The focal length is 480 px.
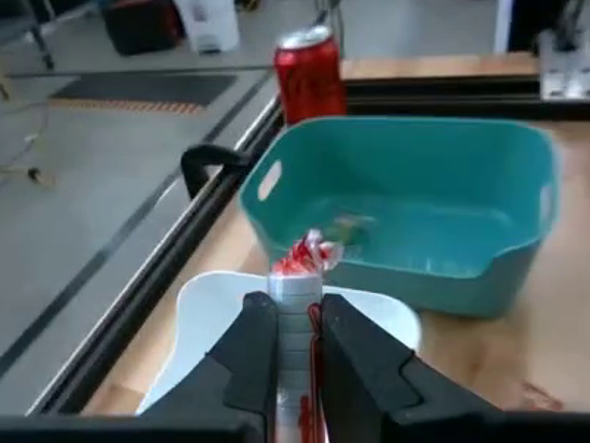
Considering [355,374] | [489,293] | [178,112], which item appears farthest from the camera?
[178,112]

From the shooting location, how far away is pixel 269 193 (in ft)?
1.296

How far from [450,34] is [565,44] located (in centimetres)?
261.2

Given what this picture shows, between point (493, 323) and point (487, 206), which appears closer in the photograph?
point (493, 323)

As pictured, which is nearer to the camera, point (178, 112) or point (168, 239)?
point (168, 239)

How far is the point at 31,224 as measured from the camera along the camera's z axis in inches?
83.67

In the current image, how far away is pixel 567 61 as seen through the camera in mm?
556

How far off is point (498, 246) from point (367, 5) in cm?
370.7

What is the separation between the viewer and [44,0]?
4.152 metres

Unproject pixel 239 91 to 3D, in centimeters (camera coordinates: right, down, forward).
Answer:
(-34.4, -78.5, 289.0)

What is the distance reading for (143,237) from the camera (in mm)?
1914

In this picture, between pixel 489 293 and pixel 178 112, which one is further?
pixel 178 112

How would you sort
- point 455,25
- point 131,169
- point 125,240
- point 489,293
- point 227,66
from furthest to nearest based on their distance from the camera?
point 227,66
point 455,25
point 131,169
point 125,240
point 489,293

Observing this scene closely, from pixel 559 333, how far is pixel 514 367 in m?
0.041

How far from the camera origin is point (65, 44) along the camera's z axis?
14.337 ft

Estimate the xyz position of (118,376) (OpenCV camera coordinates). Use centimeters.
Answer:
(-12.9, 11.3, 33.4)

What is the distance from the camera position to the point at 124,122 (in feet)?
9.309

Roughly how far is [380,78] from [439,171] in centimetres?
25.7

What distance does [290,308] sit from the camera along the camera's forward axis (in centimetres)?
10.0

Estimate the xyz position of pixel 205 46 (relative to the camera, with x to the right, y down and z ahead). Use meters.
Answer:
(-0.665, -1.287, 3.480)

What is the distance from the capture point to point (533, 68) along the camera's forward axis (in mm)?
579

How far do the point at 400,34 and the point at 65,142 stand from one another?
7.174 feet

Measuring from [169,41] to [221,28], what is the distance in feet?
1.696
